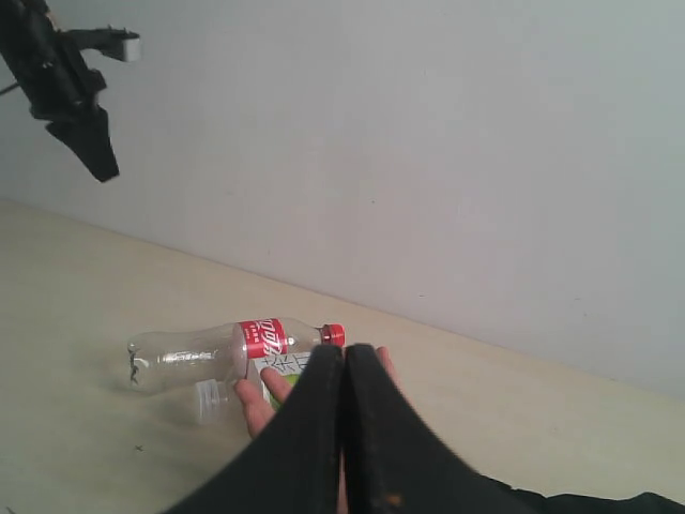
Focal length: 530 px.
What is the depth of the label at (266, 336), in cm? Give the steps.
Real size ≈ 4.5 cm
Endpoints: (246, 340), (285, 334)
Size in the image = √((285 - 246)² + (340 - 334)²) = 39 px
Distance from the camera = focal length × real size / size in the image = 530 × 4.5 / 39 = 61.2 cm
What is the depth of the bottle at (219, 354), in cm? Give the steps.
Real size ≈ 23.6 cm
Endpoints: (130, 365), (343, 339)
Size in the image = √((343 - 130)² + (365 - 339)²) = 215 px
Distance from the camera = focal length × real size / size in the image = 530 × 23.6 / 215 = 58.2 cm
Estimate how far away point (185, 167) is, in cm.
81.8
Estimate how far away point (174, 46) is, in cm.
75.5
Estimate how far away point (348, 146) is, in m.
0.718
